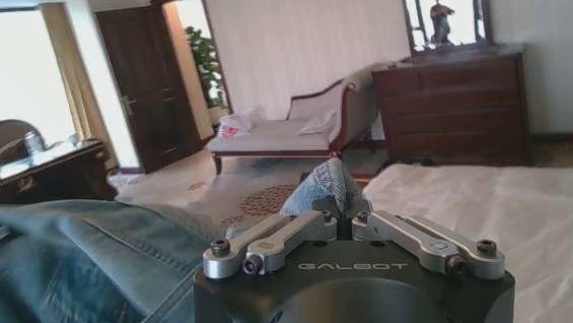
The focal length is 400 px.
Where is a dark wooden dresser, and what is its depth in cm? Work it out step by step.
Pixel: (451, 104)
Edges: (381, 114), (526, 103)
Span in the image = sqrt((526 - 381)^2 + (114 - 103)^2) = 145 px
Actual span ≈ 112.4 cm
Distance = focal length * actual span / span in the image = 400 * 112.4 / 145 = 310.1 cm
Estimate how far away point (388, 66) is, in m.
3.424
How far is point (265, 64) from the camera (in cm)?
444.7
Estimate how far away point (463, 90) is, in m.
3.083
